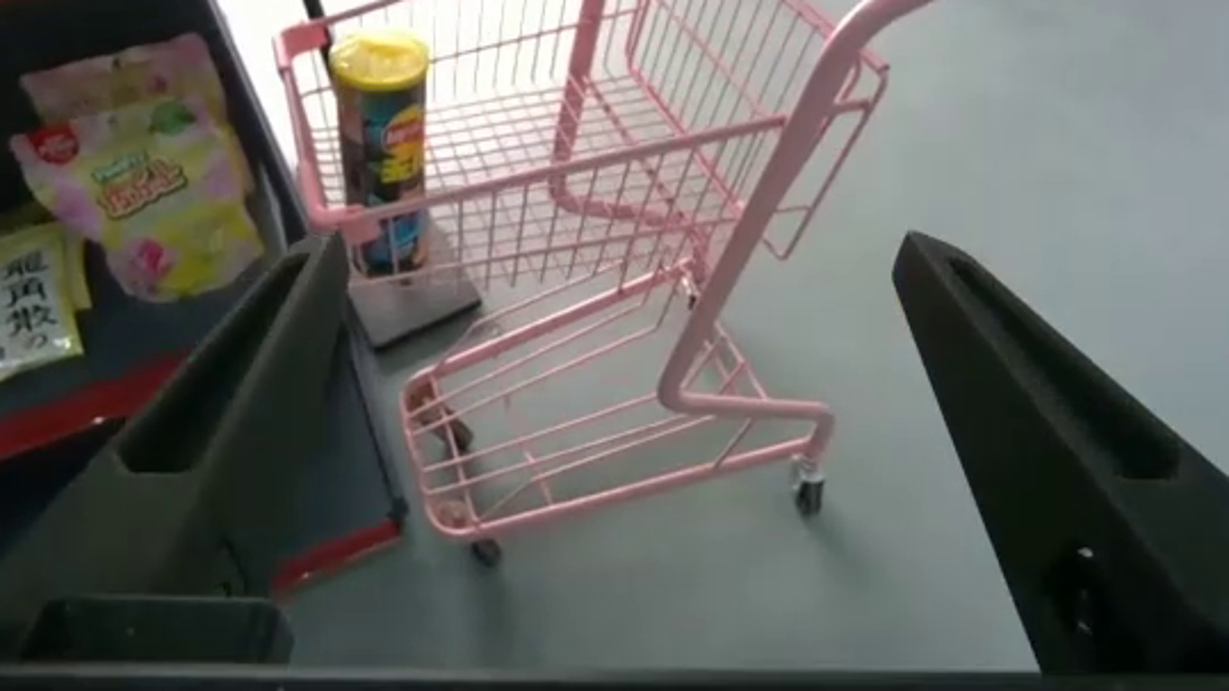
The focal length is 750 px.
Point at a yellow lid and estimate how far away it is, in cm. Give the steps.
Position in the image: (377, 55)
Endpoints: (329, 60), (427, 60)
Span in pixels = 427 − 329 = 98 px
True span ≈ 6.8 cm
Depth = focal length × true span / span in pixels = 750 × 6.8 / 98 = 52.0 cm
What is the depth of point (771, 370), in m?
1.332
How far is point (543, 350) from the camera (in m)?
1.359
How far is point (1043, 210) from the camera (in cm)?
158.3
